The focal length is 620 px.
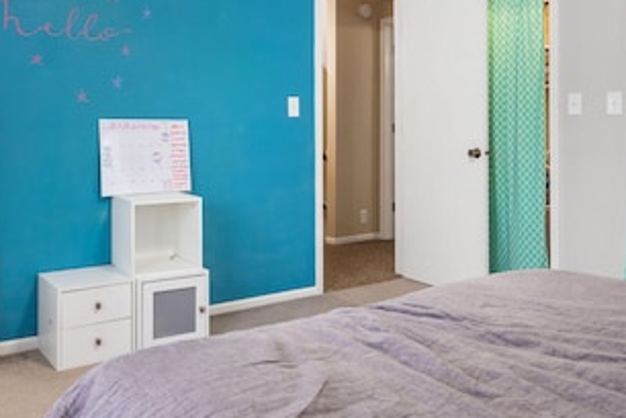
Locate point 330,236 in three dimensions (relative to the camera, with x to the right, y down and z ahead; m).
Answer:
(0.16, 0.24, 6.10)

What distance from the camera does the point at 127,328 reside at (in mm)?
3101

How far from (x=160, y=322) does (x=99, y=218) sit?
2.15ft

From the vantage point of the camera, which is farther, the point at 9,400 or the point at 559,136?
the point at 559,136

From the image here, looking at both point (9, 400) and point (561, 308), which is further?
point (9, 400)

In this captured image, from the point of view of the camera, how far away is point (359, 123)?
6182 mm

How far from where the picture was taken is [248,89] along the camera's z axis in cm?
376

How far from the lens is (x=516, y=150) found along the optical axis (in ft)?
13.0

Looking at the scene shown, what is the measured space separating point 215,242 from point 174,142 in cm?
67

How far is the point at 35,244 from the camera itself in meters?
3.14

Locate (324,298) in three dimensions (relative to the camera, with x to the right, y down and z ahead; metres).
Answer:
(0.06, 0.56, 4.17)

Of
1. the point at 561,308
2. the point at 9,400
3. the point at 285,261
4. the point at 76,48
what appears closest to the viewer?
the point at 561,308

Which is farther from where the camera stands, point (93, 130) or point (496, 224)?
point (496, 224)

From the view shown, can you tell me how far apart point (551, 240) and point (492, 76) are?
43.4 inches

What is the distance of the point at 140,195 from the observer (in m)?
3.35

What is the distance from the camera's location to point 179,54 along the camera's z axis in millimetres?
3459

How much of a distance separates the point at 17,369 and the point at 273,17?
239cm

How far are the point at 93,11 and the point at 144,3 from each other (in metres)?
0.29

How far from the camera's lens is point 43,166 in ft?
10.2

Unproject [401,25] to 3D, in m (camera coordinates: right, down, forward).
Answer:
(0.65, -1.34, 4.46)

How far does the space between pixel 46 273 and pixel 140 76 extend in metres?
1.14

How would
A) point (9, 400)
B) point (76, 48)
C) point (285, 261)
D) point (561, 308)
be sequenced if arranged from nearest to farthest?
1. point (561, 308)
2. point (9, 400)
3. point (76, 48)
4. point (285, 261)

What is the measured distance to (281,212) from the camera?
402 centimetres
